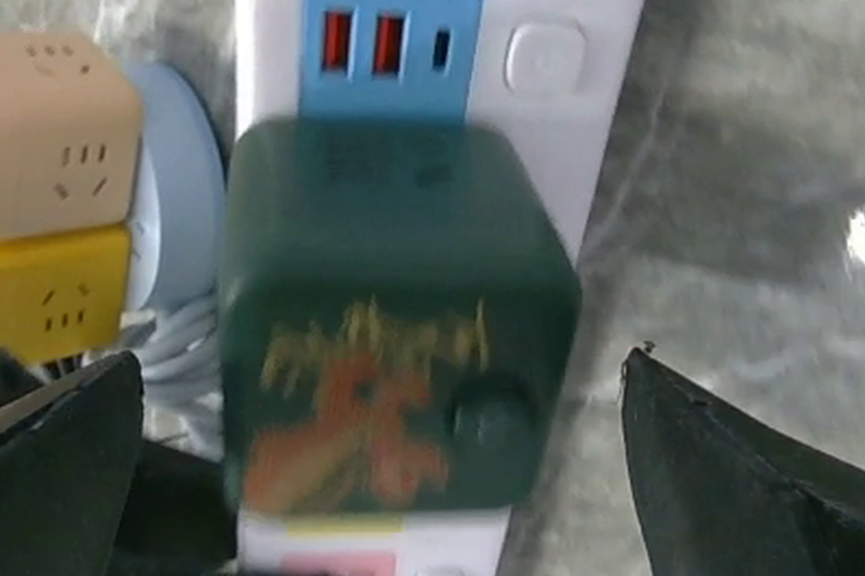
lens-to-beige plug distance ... 274 millimetres
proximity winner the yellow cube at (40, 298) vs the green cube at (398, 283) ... The green cube
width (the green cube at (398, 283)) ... 55 millimetres
